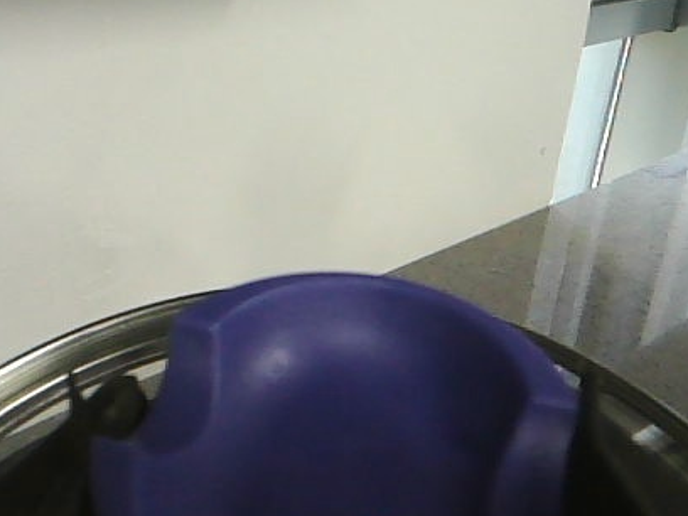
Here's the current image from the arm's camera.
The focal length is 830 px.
The Euclidean distance from point column 670, row 14 to the dark blue domed lid knob at column 336, row 466 measures 1.549 metres.
Of the pair the dark blue domed lid knob at column 336, row 466 and point column 398, row 231, the one farther out is point column 398, row 231.
Looking through the camera, point column 633, row 66 is about 1.543 metres away.
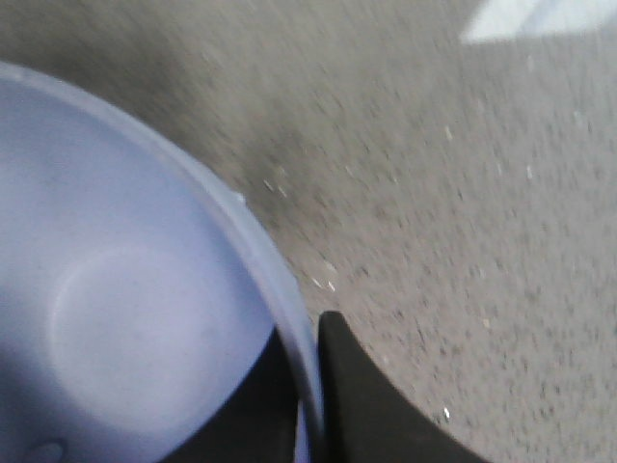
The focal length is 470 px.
The Euclidean distance from the lighter blue bowl at column 117, row 319 to point column 487, row 381 measures 0.212 metres.
Of the pair point column 233, row 285 and point column 487, row 381, the one farther out is point column 487, row 381.
Looking through the camera, the lighter blue bowl at column 117, row 319 is about 0.150 metres away.
